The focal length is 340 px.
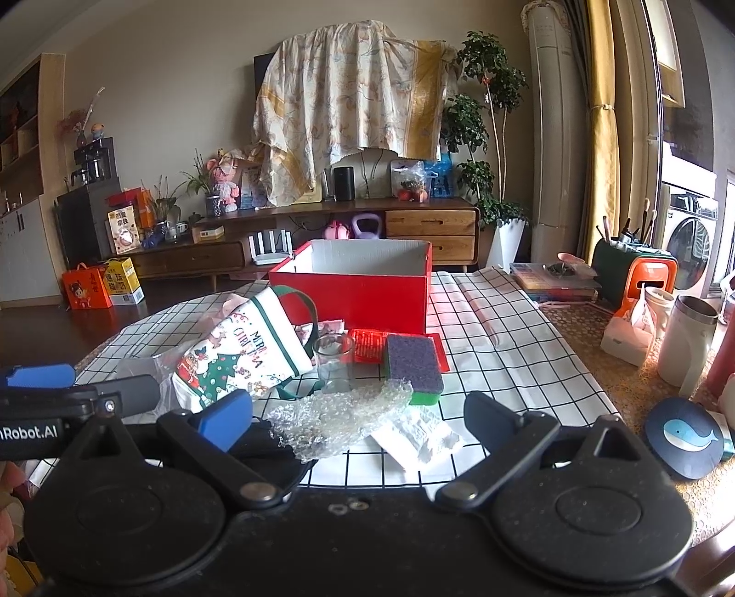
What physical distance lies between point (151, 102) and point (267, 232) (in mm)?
1400

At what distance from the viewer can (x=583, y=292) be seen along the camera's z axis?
628 mm

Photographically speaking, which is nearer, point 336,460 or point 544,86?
point 336,460

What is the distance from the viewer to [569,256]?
72.0 cm

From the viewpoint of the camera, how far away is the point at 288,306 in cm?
61.7

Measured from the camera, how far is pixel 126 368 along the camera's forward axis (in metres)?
0.315

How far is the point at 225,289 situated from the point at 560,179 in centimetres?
210.8

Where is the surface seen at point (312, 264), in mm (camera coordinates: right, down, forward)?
(-110, -112, 788)

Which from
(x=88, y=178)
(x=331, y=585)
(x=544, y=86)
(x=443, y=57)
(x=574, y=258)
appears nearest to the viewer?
(x=331, y=585)

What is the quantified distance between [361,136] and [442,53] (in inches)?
29.37

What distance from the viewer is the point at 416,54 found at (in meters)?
1.576

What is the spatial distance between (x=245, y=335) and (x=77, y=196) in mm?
2475

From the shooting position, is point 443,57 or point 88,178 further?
point 88,178

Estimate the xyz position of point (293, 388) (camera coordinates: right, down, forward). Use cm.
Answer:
(-9.4, 10.6, 46.8)

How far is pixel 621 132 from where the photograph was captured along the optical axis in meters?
1.197

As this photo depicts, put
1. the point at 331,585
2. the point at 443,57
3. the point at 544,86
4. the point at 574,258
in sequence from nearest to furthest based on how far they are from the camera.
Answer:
the point at 331,585 < the point at 574,258 < the point at 544,86 < the point at 443,57

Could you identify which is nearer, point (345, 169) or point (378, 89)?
point (378, 89)

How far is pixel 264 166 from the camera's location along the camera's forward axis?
188.5 centimetres

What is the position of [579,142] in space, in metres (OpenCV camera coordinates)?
(1.184, -0.918, 1.395)

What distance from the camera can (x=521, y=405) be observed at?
0.398 m

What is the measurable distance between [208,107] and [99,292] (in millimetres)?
1492

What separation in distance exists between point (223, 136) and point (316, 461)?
7.242 ft

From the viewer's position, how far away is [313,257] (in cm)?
78.2
